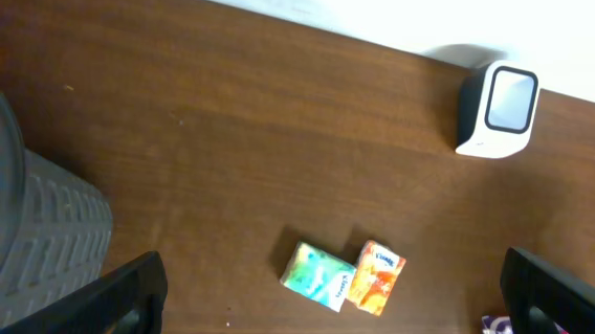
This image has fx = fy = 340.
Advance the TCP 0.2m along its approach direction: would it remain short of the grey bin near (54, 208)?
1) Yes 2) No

2) No

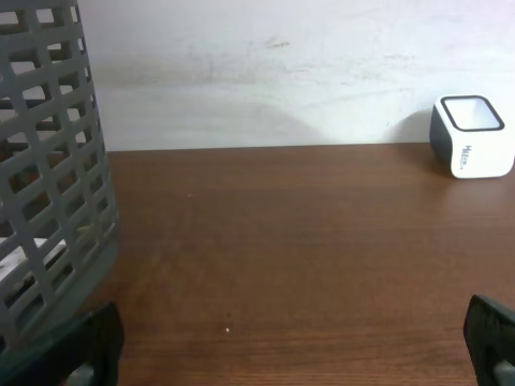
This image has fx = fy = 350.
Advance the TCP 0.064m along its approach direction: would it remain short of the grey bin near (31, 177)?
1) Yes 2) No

1) Yes

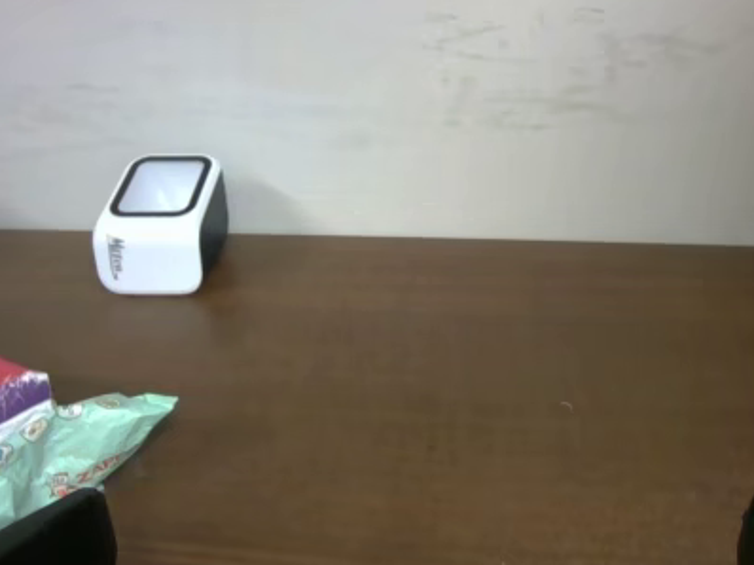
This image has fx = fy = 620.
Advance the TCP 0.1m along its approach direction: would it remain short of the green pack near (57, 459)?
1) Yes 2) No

1) Yes

